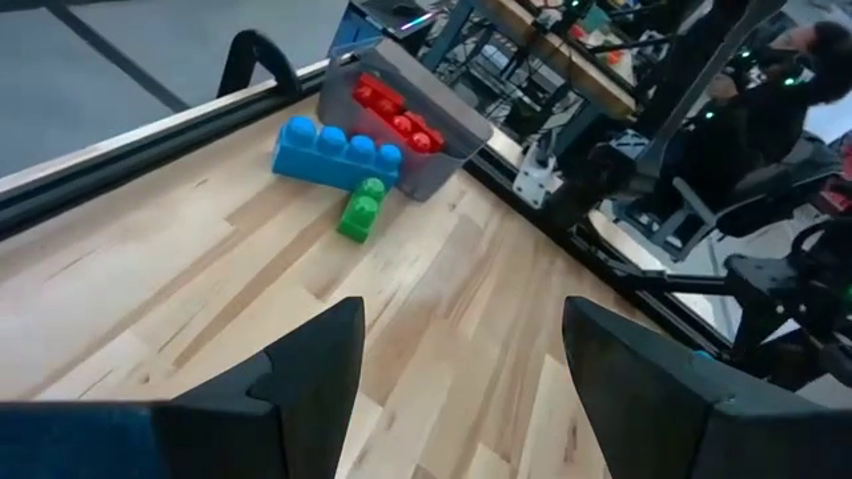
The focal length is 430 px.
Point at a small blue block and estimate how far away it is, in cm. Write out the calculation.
Location: (324, 159)
Endpoints: (277, 142), (399, 172)
Apparent span = √((399 - 277)² + (172 - 142)²) = 126 px
Physical span ≈ 12.6 cm
Distance from the camera = focal length × physical span / apparent span = 430 × 12.6 / 126 = 43.0 cm
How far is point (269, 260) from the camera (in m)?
0.37
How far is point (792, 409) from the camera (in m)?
0.06
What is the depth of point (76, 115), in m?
1.33
